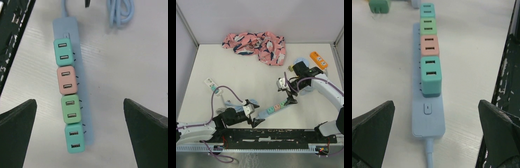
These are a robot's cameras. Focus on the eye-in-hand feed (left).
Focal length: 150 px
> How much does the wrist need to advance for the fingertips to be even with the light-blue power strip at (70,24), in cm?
16.9 cm.
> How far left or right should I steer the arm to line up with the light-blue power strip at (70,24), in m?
Left by 0.016 m.
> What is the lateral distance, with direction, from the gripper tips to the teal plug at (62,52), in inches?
Left by 1.0 in.
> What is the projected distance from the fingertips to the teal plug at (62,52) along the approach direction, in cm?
9.3 cm.
